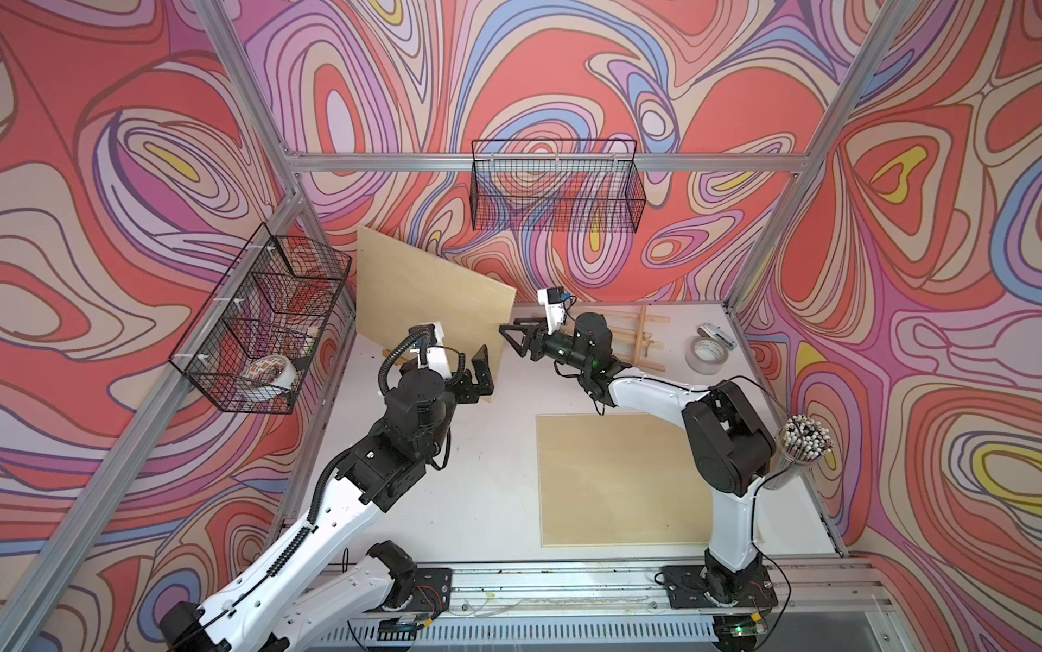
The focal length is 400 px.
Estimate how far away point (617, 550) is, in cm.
80.3
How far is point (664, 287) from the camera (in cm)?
123.1
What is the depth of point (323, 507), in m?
0.455
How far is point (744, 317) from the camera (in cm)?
121.3
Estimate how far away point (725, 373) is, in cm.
106.6
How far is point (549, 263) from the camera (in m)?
1.157
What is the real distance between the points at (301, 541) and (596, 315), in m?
0.548
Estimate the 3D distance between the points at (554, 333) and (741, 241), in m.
0.669
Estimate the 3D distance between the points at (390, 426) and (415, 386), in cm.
6.6
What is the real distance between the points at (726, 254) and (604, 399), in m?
0.694
